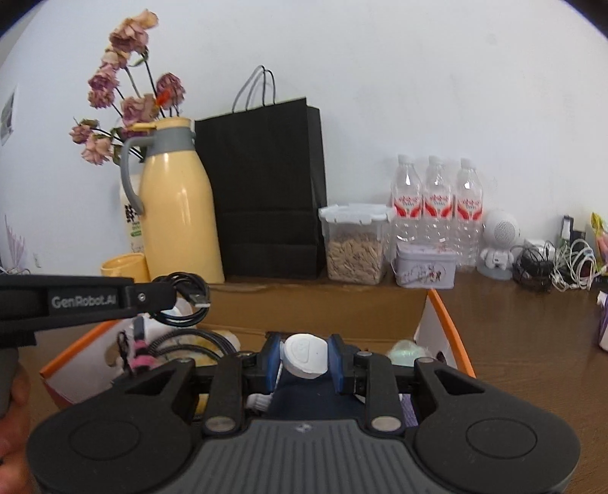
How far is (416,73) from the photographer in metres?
0.44

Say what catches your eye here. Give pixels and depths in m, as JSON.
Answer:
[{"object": "dark navy pouch", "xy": [315, 395], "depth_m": 0.167}]

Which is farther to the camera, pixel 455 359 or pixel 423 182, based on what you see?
pixel 423 182

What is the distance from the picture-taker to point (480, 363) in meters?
0.26

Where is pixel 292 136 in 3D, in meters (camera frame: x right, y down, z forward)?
(-0.021, -0.236, 0.446)

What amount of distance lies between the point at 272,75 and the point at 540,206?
663 mm

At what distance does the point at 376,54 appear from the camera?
44.2cm

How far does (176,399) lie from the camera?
6.6 cm

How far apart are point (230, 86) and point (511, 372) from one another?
2.442 feet

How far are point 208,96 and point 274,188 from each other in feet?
1.11

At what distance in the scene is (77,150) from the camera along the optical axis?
728 millimetres

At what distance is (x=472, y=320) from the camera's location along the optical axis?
34.5 centimetres

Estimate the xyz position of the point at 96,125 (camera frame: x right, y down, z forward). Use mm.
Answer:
(-521, -372, 487)

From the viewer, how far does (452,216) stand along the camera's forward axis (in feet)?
1.59

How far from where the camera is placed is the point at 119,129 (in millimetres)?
497

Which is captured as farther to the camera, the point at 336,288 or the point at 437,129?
the point at 437,129

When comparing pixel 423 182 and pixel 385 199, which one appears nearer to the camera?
pixel 423 182

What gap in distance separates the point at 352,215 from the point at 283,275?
180mm
